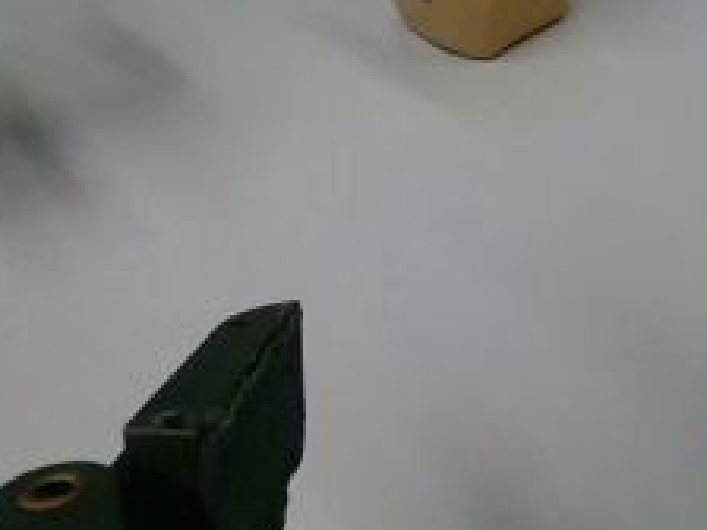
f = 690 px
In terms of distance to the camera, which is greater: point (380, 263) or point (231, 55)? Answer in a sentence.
Of point (380, 263) and point (231, 55), the more distant from the viewpoint is point (231, 55).
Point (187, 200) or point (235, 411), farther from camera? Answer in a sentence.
As for point (187, 200) and point (235, 411), the farther away is point (187, 200).
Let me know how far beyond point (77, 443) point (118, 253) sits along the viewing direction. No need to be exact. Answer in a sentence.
Behind point (77, 443), at a greater camera distance, sits point (118, 253), by 6 cm.
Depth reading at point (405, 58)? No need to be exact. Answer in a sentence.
Measured from the camera, point (405, 58) is 31 cm away.
